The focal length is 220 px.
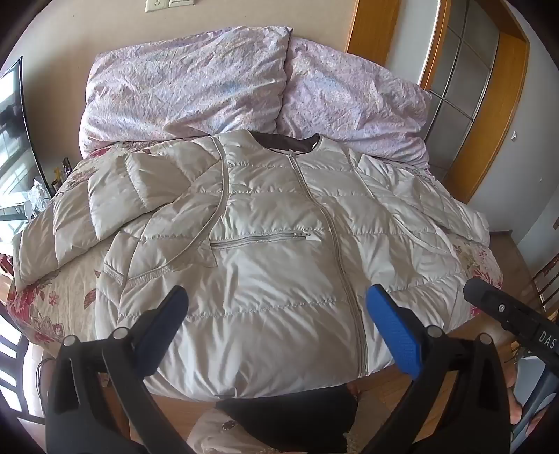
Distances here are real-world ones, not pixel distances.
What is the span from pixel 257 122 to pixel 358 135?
0.298 meters

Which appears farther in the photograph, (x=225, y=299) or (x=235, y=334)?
(x=225, y=299)

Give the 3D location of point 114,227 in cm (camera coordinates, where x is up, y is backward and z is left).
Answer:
(0.1, -25.0, 24.3)

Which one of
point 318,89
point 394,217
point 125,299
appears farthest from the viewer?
point 318,89

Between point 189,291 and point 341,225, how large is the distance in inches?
8.99

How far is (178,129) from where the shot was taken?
0.473 metres

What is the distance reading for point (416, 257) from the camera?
306mm

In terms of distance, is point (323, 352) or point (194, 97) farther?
point (194, 97)

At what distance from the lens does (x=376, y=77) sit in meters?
0.501

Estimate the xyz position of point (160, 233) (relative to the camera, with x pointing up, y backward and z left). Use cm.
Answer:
(-0.7, -24.9, 15.4)

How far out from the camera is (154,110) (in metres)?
0.439

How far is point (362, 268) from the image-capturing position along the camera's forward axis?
27.7cm

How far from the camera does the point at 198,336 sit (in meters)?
0.176

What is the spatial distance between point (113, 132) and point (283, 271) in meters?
0.598

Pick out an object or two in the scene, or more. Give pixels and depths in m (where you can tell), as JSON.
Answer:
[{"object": "pale quilted jacket", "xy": [280, 251], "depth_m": 0.253}, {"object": "zipped chest pocket", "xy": [259, 239], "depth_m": 0.266}, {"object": "dark screen", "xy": [14, 146]}, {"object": "bed", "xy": [70, 279]}, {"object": "bunched lilac duvet", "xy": [217, 80], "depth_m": 0.443}]

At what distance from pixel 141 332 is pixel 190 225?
216 millimetres

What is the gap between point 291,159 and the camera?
18.33 inches

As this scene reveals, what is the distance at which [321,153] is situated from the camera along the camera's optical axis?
49.6 cm
